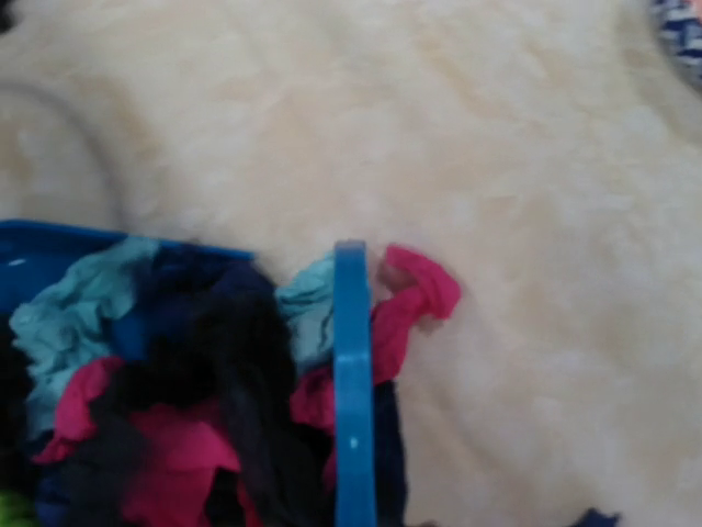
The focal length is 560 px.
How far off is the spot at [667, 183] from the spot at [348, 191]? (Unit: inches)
Approx. 6.5 inches.
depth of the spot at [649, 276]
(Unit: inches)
Approx. 9.5 inches.
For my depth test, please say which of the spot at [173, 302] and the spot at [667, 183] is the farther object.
The spot at [667, 183].
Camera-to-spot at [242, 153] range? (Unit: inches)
Approx. 9.0 inches.
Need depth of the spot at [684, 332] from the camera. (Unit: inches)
Approx. 9.4 inches.
